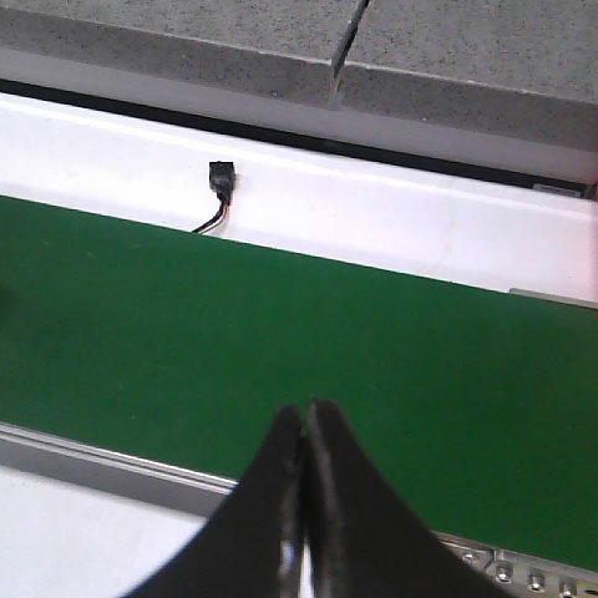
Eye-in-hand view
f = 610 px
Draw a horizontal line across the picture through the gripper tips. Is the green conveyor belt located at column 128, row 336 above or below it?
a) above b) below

a

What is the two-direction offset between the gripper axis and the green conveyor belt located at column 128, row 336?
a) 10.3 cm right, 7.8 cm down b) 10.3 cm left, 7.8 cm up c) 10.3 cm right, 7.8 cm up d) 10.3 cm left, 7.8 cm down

d

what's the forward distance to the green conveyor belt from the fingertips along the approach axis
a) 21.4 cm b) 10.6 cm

a

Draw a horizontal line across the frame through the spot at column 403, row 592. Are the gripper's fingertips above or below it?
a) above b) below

a

